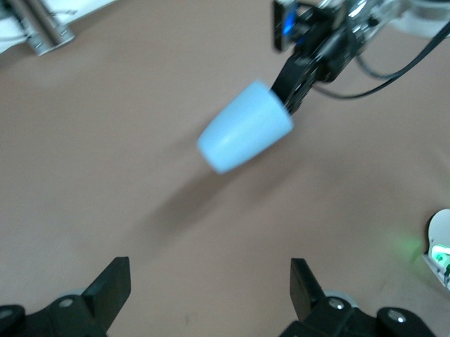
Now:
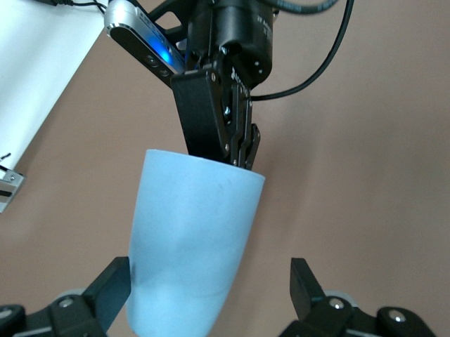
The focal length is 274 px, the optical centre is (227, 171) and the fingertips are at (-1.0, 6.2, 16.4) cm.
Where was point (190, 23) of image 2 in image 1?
[315, 25]
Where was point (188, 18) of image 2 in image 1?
[316, 21]
